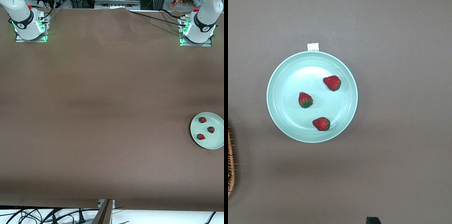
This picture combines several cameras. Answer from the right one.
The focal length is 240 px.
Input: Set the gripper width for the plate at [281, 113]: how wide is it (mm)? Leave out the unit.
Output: 199
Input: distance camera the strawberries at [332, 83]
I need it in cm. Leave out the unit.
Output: 50.8
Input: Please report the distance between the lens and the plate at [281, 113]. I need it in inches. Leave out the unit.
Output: 21.3
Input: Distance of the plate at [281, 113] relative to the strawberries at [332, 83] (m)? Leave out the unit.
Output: 0.131
